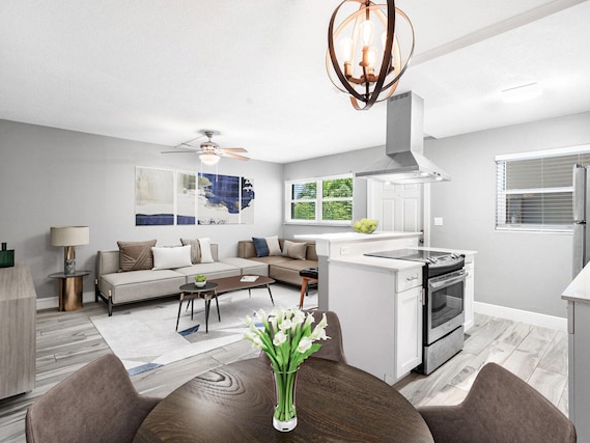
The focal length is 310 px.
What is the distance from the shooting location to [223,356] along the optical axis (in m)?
2.89

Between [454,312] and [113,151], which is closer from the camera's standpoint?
[454,312]

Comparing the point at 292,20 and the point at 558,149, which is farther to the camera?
the point at 558,149

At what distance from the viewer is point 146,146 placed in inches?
208

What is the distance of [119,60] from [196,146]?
3.11 meters

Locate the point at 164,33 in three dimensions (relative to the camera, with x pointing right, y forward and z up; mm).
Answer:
(-909, 2156, 1307)

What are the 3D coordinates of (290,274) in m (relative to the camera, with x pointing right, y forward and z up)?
(-0.07, 5.31, -0.91)

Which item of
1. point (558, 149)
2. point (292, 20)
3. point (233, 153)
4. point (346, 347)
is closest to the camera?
point (292, 20)

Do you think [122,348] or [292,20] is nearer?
[292,20]

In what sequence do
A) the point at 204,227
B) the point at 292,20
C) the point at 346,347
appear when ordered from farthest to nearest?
the point at 204,227 → the point at 346,347 → the point at 292,20

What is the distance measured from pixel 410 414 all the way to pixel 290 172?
6.42m

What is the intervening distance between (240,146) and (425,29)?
13.0ft

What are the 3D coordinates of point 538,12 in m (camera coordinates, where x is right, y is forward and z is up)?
(1.47, 1.85, 1.25)

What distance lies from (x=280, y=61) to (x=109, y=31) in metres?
1.22

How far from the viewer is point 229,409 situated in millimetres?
994

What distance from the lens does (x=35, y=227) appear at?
4.29 meters

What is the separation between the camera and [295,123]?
164 inches

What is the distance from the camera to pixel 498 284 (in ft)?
13.5

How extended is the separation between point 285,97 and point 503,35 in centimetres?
190

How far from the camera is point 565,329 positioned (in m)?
3.58

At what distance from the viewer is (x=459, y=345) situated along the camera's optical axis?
2997 mm

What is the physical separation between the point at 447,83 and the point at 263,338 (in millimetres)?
2978

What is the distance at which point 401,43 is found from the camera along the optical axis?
220 centimetres
